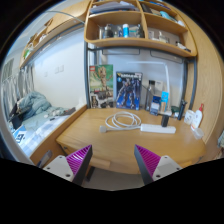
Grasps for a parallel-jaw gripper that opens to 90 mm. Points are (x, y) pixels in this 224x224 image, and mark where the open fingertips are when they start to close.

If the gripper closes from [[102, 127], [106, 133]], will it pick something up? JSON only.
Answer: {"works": true}

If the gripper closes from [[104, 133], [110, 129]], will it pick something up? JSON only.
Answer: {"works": false, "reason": "misses"}

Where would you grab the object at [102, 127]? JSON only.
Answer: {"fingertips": [[96, 130], [110, 130]]}

